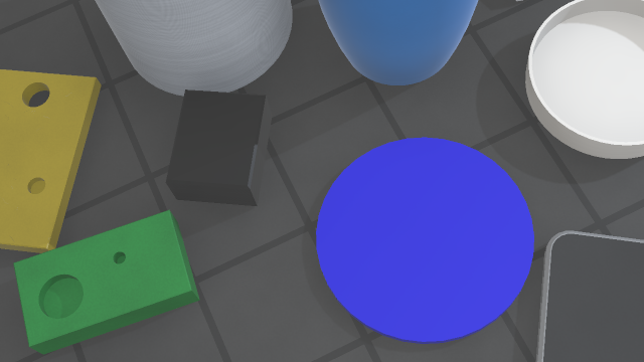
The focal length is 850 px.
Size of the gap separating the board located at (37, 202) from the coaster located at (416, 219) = 117 mm
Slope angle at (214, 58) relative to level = 90°
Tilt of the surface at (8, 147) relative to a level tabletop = 0°
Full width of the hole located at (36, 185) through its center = 8 mm
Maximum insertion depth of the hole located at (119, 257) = 5 mm
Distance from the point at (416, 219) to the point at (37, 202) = 171 mm
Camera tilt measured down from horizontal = 66°
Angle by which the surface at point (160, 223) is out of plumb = 90°
